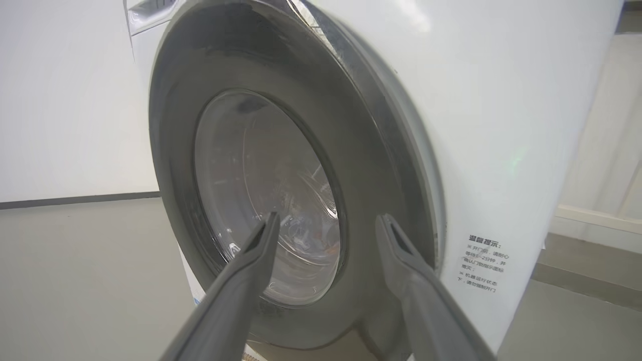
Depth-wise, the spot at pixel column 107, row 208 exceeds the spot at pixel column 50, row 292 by 67.5 centimeters.
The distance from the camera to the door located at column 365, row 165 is 18.3 centimeters.
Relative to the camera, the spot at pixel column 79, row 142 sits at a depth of 143.3 centimeters.
